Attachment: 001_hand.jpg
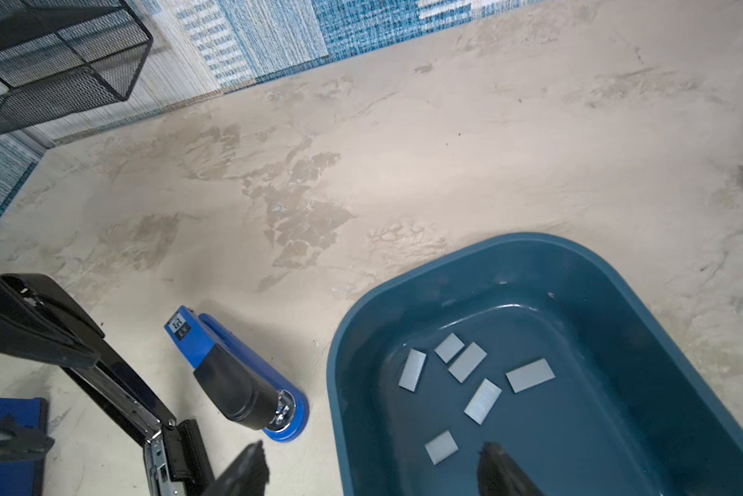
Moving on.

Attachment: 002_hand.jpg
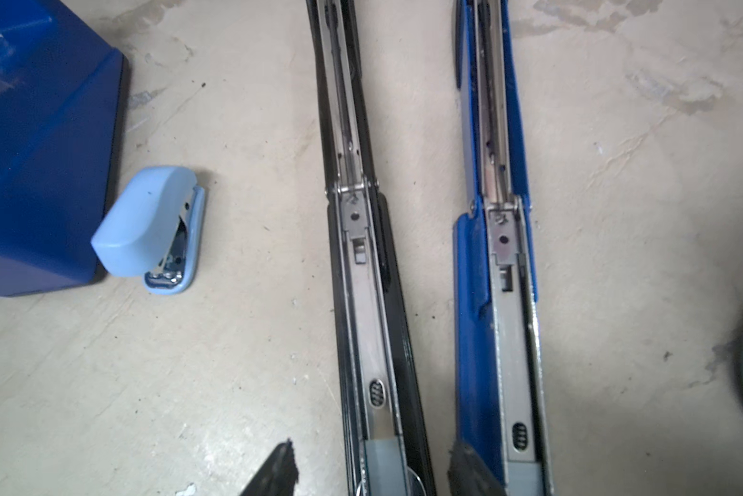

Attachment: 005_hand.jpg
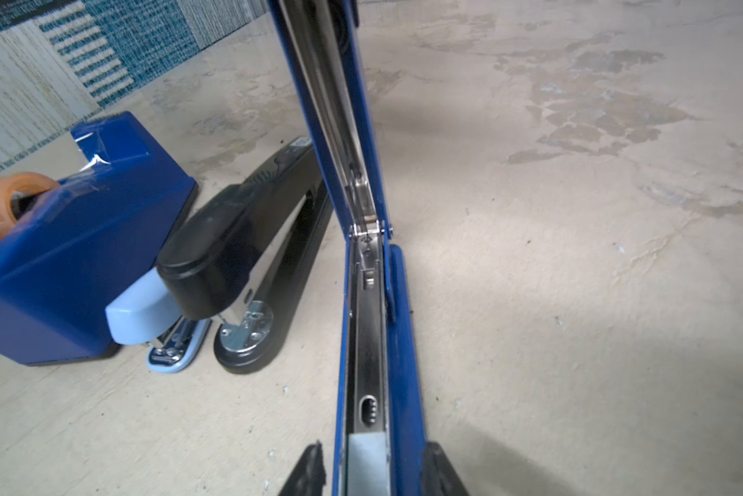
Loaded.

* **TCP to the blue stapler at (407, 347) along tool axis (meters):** 0.052
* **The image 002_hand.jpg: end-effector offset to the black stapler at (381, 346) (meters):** right: 0.005; up: 0.009; forward: 0.041
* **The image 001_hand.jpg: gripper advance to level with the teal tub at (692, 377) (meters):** 0.043
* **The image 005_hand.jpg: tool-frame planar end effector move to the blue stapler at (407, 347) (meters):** right: 0.017; up: 0.001
